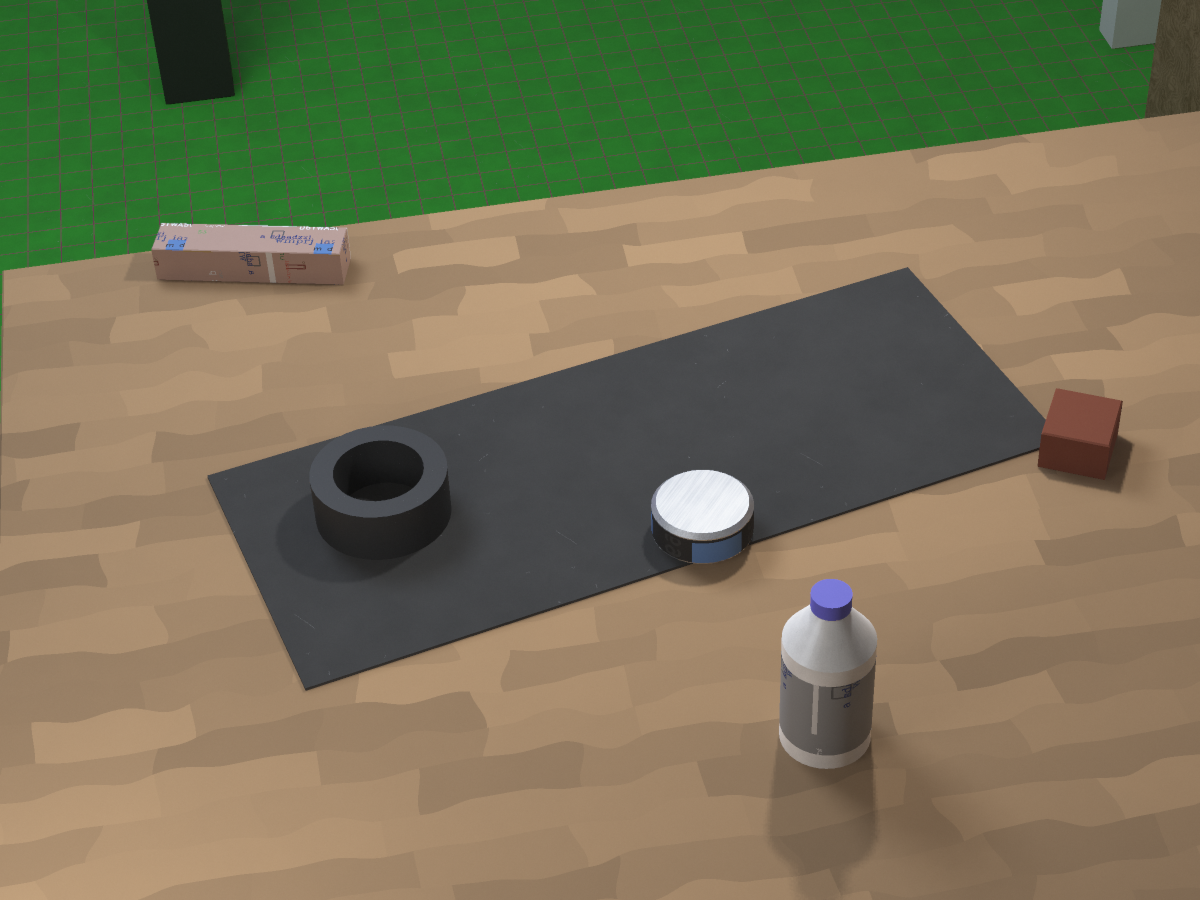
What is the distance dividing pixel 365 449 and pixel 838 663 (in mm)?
497

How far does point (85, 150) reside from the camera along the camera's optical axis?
367.5 cm

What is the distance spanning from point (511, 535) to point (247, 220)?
169.8cm

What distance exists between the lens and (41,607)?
6.218 ft

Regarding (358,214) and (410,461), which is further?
(358,214)

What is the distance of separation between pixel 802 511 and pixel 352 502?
37.6 centimetres

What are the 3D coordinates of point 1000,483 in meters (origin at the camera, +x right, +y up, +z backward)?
(0.340, -0.028, -1.971)

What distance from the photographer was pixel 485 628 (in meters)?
1.857

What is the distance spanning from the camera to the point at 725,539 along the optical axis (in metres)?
1.885

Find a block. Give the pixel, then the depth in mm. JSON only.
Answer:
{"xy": [1080, 433], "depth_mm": 1956}

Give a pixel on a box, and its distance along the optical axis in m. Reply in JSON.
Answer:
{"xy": [251, 253], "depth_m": 2.195}

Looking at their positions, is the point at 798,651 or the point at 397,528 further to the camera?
the point at 397,528

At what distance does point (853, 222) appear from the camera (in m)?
2.260

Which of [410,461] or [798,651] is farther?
[410,461]

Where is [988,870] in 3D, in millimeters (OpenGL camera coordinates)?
(279, -301, -1663)

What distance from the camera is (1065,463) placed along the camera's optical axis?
197.1 cm

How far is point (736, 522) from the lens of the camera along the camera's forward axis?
1.889 meters

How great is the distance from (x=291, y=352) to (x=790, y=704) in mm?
660

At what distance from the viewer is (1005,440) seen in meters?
2.007
